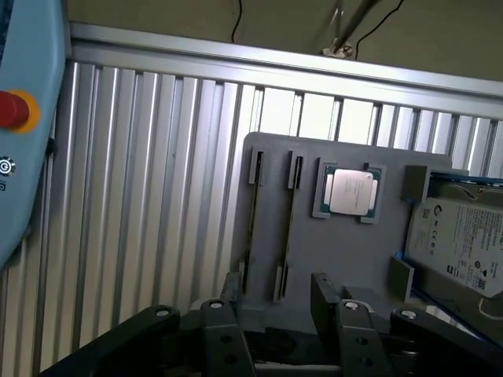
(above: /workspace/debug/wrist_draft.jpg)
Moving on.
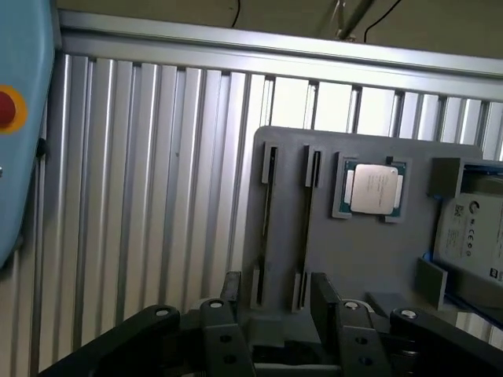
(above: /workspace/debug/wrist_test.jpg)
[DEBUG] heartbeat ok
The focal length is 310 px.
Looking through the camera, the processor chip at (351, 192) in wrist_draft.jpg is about 11.5 inches away.
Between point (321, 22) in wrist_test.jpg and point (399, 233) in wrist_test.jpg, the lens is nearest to point (399, 233) in wrist_test.jpg.
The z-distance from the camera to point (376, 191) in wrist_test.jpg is 10.5 inches.
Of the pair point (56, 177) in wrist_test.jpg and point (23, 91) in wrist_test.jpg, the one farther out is point (56, 177) in wrist_test.jpg.
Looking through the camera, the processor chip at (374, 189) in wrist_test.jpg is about 10.5 inches away.
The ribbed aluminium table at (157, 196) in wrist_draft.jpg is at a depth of 12.4 inches.
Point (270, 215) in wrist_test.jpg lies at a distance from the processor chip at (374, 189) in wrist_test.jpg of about 3.6 inches.
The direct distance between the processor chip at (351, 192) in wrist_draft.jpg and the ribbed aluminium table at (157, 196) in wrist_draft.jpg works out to 7.6 inches.
